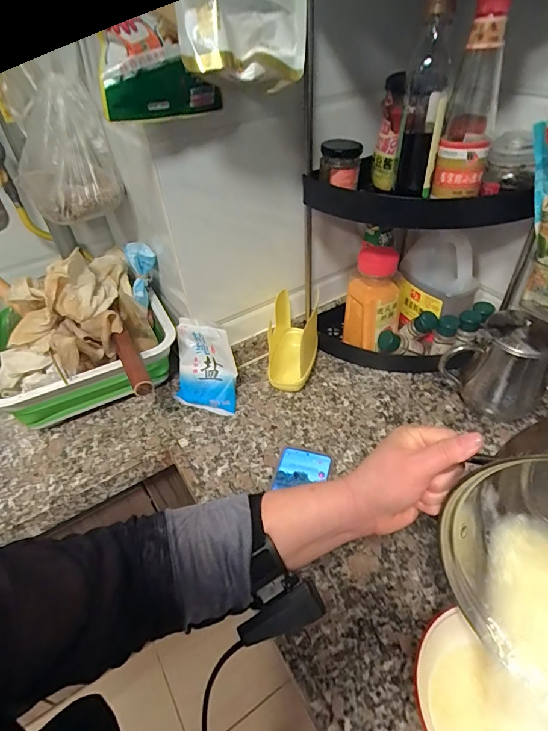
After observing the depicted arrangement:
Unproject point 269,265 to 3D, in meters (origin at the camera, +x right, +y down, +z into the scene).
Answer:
(-0.008, -0.174, 0.710)

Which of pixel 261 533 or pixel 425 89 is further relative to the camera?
pixel 425 89

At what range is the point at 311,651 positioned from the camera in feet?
1.453

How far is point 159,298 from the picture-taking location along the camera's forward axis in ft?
2.723

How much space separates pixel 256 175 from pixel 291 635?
0.606 m

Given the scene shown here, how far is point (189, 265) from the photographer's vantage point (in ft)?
2.087

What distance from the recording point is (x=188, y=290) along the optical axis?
66.6cm

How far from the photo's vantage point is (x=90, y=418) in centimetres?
71.9

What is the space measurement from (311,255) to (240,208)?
0.177 meters

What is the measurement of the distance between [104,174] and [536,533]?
2.563ft

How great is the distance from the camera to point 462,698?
1.277ft

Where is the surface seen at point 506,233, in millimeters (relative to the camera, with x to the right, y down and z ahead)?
(392, -223, 686)

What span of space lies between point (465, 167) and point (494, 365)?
0.943ft

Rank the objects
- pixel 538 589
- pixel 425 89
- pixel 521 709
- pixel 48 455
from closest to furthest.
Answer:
1. pixel 521 709
2. pixel 538 589
3. pixel 425 89
4. pixel 48 455

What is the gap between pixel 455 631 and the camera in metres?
0.417

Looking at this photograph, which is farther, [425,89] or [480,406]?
[480,406]

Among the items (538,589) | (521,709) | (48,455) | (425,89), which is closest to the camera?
(521,709)

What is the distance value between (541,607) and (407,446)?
19.3 cm

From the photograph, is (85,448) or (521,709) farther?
(85,448)

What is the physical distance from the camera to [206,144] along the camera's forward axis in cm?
54.6

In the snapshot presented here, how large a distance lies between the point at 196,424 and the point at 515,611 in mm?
492

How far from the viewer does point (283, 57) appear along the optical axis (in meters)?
0.442

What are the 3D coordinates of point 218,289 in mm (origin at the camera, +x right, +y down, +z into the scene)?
(-94, -128, 689)
